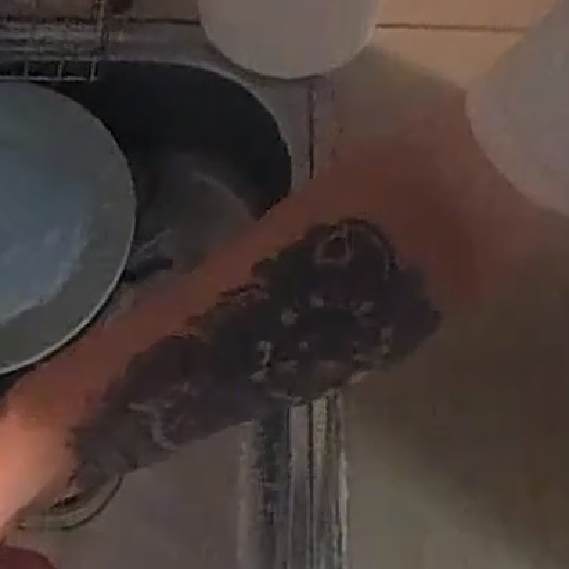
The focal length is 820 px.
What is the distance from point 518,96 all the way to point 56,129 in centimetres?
42.1

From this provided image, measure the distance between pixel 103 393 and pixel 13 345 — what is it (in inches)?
10.02

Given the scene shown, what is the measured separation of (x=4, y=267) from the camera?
23.42 inches

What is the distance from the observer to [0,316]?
579mm

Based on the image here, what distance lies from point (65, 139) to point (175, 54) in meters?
0.11

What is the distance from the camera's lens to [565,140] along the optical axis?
311mm

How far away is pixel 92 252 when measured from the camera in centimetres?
59.9

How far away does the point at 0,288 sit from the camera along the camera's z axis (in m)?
0.59

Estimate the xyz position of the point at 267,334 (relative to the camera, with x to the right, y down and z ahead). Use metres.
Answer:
(-0.007, 0.019, 0.341)

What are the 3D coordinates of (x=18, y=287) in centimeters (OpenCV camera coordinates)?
(-19.1, 0.1, 58.9)

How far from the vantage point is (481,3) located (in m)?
0.82

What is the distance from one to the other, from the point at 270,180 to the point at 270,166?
0.044 feet

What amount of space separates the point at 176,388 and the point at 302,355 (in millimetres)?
53

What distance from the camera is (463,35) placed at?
61.4 cm

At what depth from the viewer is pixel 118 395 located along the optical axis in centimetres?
33.8

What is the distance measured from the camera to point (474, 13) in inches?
32.57

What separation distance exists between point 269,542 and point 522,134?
1.005ft

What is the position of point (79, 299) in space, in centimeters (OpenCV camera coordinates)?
(-14.5, 0.9, 58.4)
